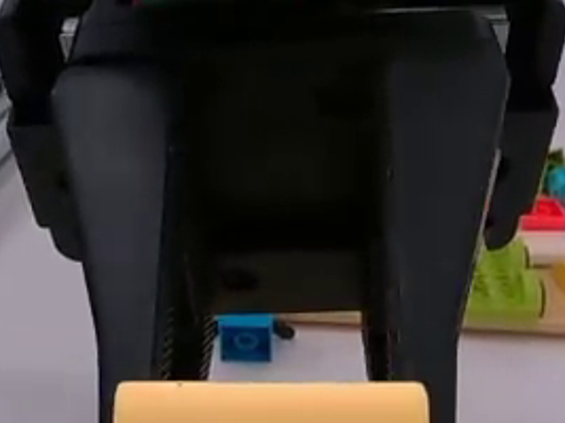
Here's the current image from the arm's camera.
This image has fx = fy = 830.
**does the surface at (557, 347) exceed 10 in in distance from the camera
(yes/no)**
Yes

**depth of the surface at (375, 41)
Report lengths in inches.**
5.2

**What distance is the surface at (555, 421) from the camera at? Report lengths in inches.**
18.2

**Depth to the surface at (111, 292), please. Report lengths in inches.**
4.4

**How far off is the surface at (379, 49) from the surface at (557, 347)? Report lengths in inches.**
17.2

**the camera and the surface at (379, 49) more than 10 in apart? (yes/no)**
No

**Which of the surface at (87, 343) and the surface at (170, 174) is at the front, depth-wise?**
surface at (170, 174)

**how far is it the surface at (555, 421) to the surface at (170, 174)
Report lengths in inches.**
15.7

